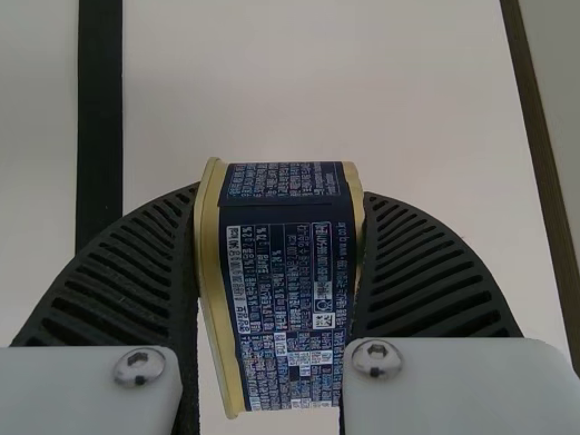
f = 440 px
Question: From where this photo was taken, how far away is the spot at pixel (395,10)?
Answer: Approximately 31.7 centimetres

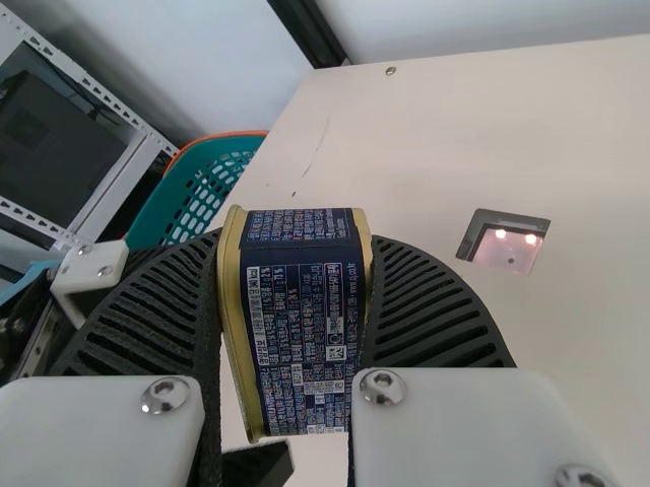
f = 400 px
Question: From where this photo was taken, how far away is the white metal rack at (96,89)?
Answer: Approximately 107.1 centimetres

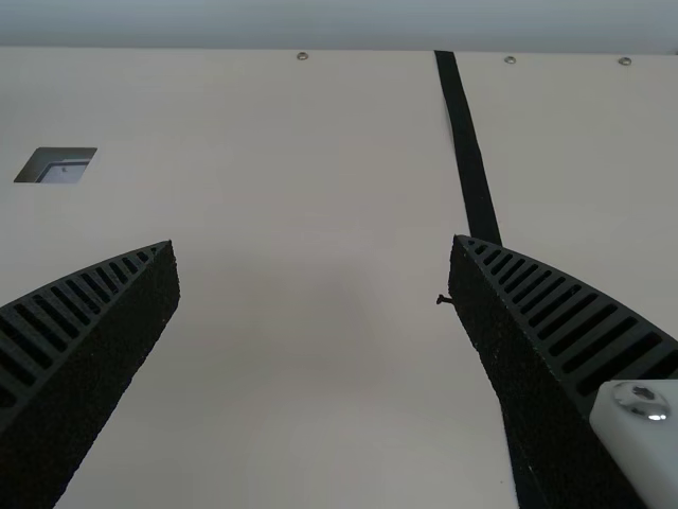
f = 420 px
Question: From where this photo was taken, how far away is the spot at pixel (405,327)?
Answer: Approximately 29.2 centimetres

